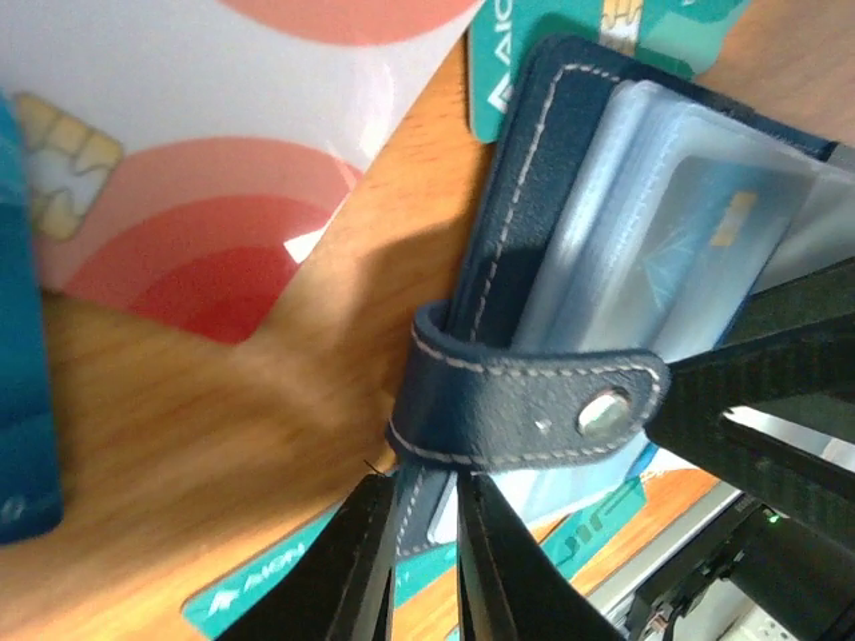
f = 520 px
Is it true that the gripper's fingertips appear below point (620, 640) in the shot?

Nope.

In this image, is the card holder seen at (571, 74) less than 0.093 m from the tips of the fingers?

yep

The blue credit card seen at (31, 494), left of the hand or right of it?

The blue credit card seen at (31, 494)? left.

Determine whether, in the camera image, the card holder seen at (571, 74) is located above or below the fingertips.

The card holder seen at (571, 74) appears above the fingertips in the camera image.

